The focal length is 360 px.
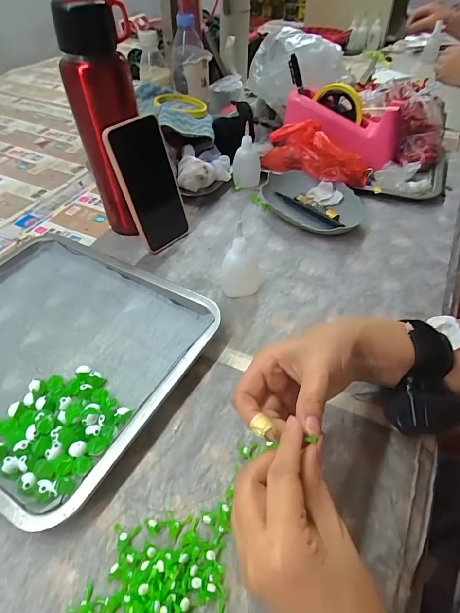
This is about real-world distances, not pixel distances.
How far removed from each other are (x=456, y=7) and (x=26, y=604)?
2.060m

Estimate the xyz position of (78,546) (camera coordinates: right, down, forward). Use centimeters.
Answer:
(-11.5, 18.2, 27.4)

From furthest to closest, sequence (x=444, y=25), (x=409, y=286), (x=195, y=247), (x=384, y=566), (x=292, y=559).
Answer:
(x=444, y=25) → (x=195, y=247) → (x=409, y=286) → (x=384, y=566) → (x=292, y=559)

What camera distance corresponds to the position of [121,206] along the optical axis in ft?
1.601

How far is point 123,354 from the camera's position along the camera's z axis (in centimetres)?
39.1

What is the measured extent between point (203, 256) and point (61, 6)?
29.7 centimetres

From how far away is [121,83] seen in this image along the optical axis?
41.7 cm

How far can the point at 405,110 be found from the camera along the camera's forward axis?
1.921 feet

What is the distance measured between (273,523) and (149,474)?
0.150m

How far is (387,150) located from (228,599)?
0.636 meters

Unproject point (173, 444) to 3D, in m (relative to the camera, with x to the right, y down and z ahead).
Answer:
(-0.051, 0.124, 0.324)

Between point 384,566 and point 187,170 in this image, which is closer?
point 384,566

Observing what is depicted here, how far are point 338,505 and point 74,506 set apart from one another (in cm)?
20.6

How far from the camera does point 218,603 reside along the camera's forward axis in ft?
0.816

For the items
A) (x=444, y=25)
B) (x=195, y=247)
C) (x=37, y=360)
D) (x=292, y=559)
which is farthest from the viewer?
(x=444, y=25)

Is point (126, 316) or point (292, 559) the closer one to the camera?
point (292, 559)

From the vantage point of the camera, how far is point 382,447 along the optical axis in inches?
12.41

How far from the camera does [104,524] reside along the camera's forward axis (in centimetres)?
28.3

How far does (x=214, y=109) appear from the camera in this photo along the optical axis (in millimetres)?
746

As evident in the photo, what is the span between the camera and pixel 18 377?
0.374 m

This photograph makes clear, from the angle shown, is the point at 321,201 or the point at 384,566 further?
the point at 321,201

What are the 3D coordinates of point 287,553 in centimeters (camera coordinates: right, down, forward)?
(2.9, 12.3, 18.0)

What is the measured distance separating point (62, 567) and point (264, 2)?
180.5 cm
